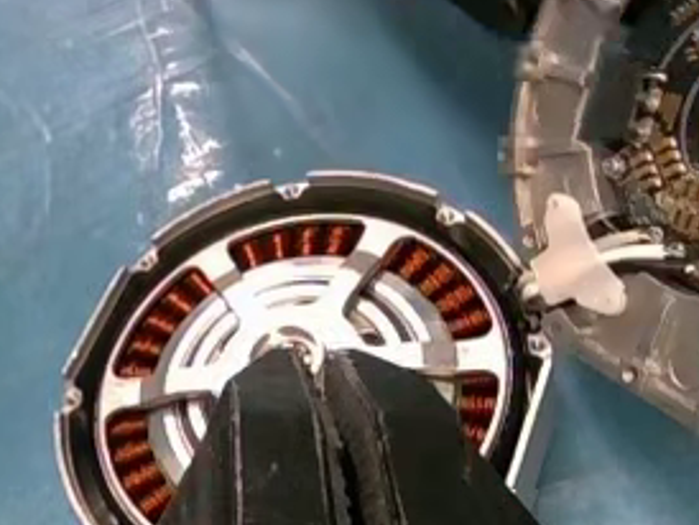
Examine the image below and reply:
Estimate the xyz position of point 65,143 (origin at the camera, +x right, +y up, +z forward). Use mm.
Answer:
(-80, 34, 282)

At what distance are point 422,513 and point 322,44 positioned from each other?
229 mm

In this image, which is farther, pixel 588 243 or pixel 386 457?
pixel 588 243

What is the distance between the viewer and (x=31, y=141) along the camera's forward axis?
0.286 m

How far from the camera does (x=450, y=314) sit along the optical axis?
19.0cm

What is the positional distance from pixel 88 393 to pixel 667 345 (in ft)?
0.351

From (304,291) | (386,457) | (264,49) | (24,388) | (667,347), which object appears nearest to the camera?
(386,457)

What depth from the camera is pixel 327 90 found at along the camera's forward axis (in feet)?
0.902

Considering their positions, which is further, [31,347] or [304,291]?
[31,347]

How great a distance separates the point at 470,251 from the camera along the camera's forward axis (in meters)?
0.195

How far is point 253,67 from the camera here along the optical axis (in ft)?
0.938

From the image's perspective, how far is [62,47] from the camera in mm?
308

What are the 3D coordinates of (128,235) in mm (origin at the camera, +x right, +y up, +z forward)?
(-56, 7, 257)

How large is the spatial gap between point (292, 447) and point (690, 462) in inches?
5.55

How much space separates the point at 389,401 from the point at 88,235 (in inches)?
7.50

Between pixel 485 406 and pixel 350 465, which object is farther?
pixel 485 406

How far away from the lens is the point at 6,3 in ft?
1.074

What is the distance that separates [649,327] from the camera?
0.165 metres

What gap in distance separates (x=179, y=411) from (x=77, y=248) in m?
0.080

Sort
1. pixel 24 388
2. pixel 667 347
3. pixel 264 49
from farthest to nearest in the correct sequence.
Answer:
pixel 264 49
pixel 24 388
pixel 667 347

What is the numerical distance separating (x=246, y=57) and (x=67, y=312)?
0.303ft

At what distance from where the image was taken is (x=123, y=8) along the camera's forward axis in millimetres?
314

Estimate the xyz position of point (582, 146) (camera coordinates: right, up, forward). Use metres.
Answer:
(0.039, 0.020, 0.180)
